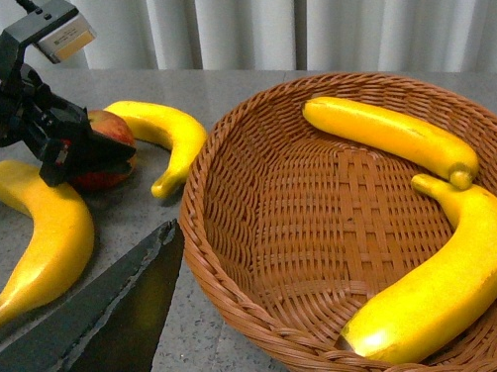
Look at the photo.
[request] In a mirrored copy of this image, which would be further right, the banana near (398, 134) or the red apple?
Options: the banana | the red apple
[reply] the red apple
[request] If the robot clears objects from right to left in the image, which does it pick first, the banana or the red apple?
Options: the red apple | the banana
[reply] the banana
